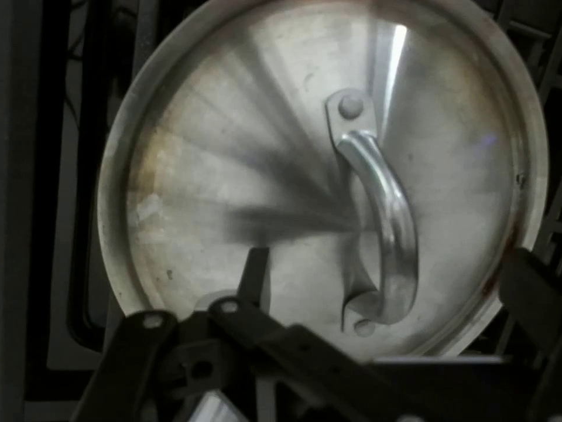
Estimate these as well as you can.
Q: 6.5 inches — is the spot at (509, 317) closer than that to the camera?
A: no
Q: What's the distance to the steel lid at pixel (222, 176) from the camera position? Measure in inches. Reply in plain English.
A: Around 6.9 inches.
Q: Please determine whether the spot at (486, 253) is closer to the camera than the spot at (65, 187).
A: yes
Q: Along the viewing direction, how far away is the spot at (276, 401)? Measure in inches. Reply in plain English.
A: 3.9 inches, roughly.
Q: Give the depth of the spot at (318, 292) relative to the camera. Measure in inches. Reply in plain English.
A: It's about 7.2 inches away.
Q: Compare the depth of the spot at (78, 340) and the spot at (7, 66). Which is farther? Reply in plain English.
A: The spot at (78, 340) is further.
